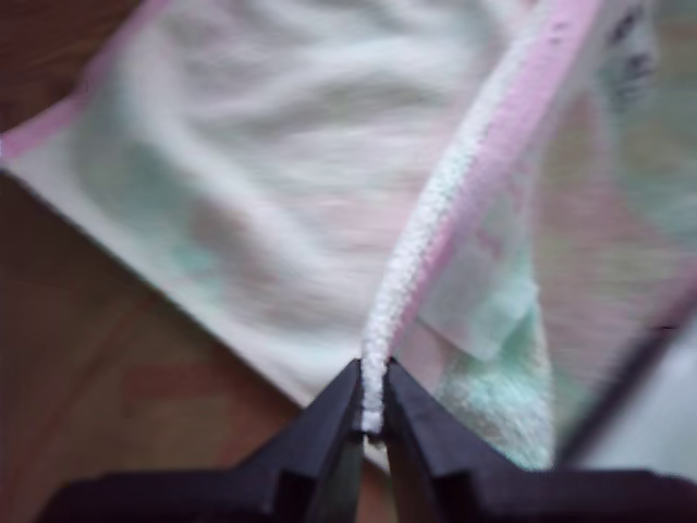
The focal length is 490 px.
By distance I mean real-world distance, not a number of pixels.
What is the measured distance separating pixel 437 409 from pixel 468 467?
0.022m

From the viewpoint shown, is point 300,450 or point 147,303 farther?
point 147,303

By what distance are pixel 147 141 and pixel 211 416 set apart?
142 millimetres

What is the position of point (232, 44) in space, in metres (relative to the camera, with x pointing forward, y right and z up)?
(0.266, -0.066, 0.120)

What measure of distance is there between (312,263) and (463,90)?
0.402 feet

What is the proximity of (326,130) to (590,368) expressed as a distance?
0.176m

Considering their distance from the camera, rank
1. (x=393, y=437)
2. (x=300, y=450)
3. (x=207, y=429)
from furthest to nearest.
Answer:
(x=207, y=429) > (x=393, y=437) > (x=300, y=450)

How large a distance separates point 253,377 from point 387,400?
132 mm

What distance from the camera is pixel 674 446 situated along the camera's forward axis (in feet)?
0.743

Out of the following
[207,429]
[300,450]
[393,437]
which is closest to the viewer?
[300,450]

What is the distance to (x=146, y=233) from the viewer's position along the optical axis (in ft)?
0.798

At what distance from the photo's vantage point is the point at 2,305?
0.235 meters

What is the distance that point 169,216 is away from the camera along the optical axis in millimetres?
245

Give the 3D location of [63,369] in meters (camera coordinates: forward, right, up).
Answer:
(0.230, -0.136, -0.048)

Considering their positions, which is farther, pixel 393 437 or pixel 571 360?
pixel 571 360

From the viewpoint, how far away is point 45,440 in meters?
0.224

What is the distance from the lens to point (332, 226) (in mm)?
246

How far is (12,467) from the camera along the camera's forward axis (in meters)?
0.221

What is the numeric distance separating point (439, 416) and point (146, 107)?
232 mm

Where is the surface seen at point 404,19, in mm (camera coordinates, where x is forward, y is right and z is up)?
(271, 27, 136)

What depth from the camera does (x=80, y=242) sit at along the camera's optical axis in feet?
0.794

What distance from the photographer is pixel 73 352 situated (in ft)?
0.760

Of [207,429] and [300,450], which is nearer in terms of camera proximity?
[300,450]
